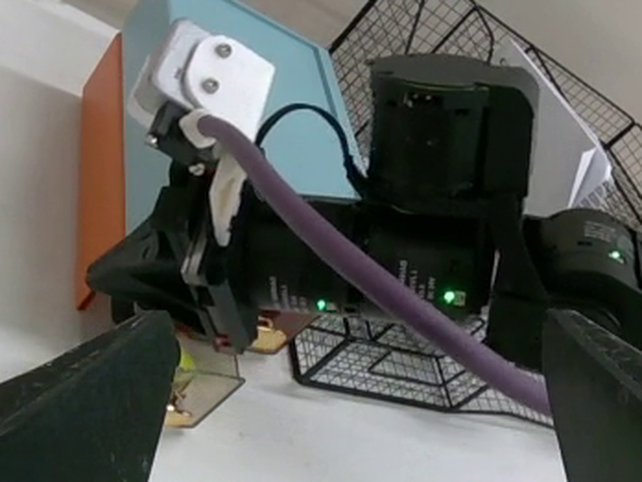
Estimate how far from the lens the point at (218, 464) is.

0.493 meters

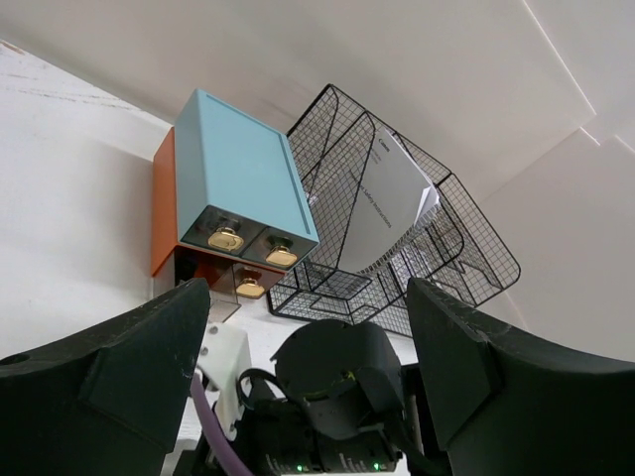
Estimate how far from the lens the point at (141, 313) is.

0.104 meters

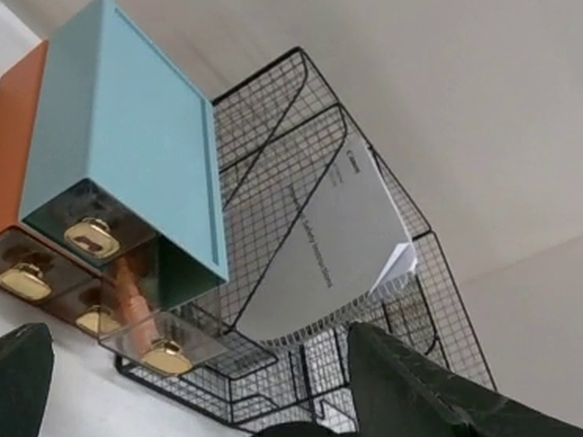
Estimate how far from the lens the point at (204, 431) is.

0.629 meters

